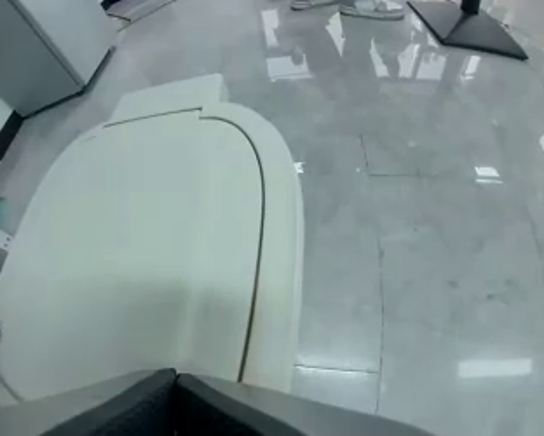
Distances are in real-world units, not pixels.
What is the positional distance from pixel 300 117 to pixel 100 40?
3.705 ft

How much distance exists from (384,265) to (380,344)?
0.14 meters

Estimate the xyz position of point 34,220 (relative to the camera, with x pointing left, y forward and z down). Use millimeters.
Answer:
(171, 141, -2)

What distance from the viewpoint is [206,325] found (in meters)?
0.12

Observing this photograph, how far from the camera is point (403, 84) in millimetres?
753

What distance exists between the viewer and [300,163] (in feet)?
2.13

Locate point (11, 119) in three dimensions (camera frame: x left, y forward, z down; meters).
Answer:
(1.327, 0.919, -0.596)

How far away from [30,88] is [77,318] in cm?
145.1

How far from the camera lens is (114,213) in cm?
13.6

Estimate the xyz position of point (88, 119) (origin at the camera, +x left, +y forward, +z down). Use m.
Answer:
(0.714, 0.868, -0.432)

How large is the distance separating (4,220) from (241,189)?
113.0cm

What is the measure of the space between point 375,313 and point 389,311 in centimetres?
2.7

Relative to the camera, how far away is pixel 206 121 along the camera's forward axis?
0.549ft

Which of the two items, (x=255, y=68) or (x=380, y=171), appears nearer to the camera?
(x=380, y=171)

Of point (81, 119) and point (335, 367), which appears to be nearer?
point (335, 367)

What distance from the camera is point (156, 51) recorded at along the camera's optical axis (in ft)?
3.42

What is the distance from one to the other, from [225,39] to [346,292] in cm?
104.3

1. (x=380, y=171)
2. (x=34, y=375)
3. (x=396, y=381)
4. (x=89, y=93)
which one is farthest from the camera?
(x=89, y=93)

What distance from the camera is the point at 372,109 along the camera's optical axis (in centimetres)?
71.3

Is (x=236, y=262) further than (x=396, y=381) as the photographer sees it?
No

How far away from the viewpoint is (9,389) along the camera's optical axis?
0.09 m

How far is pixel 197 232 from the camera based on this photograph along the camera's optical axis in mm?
133

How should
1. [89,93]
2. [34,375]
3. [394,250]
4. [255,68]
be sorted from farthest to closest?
[89,93]
[255,68]
[394,250]
[34,375]
